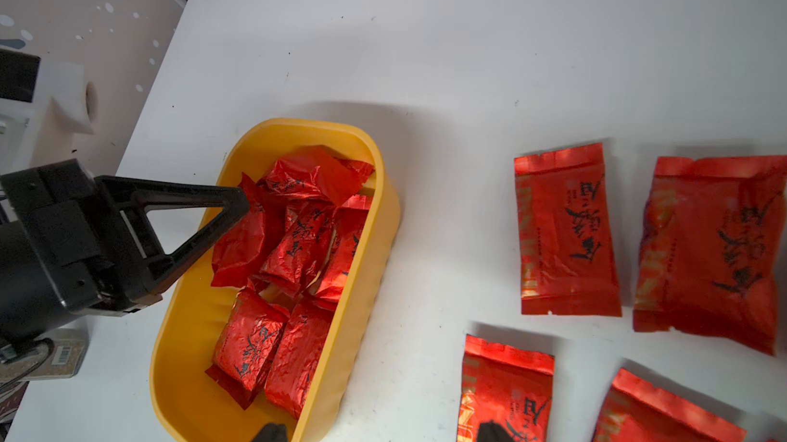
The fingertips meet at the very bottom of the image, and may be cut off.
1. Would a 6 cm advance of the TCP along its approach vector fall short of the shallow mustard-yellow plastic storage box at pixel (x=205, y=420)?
Yes
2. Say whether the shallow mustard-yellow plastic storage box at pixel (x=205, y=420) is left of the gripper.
Yes
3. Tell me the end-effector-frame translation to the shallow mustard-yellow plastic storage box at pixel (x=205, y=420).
13.4 cm left, 13.0 cm down, 10.5 cm forward
